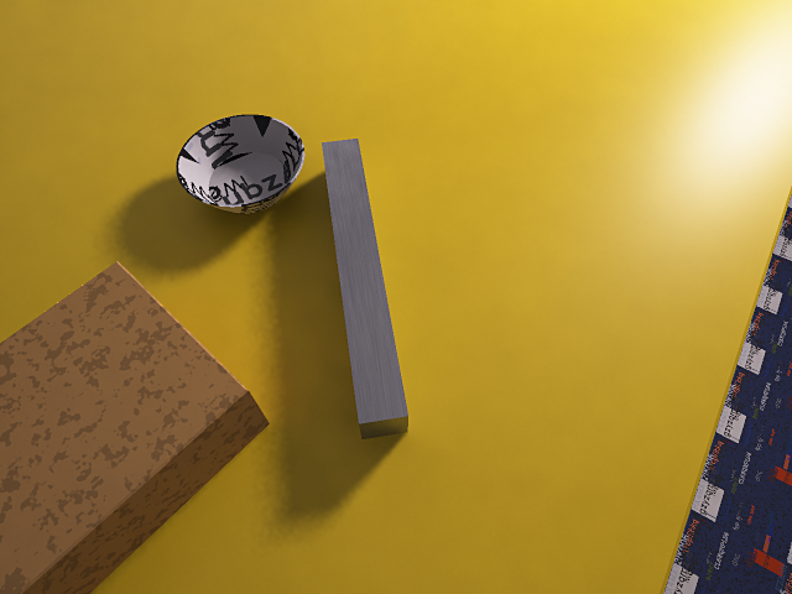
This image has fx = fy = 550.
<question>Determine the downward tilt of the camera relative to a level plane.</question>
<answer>59°.</answer>
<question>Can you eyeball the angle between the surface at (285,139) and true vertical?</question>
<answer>31°.</answer>
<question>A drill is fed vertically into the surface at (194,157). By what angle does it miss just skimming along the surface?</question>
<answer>31°.</answer>
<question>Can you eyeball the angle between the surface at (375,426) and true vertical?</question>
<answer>2°.</answer>
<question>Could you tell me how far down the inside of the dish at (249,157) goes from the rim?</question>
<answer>1.7 centimeters.</answer>
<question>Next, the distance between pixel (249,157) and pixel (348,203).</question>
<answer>8.1 centimeters.</answer>
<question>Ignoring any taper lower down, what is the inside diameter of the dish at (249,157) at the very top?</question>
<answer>6.5 centimeters.</answer>
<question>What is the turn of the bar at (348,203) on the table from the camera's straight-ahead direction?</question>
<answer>9°.</answer>
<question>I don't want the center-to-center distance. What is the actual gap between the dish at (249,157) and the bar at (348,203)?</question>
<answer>0.9 centimeters.</answer>
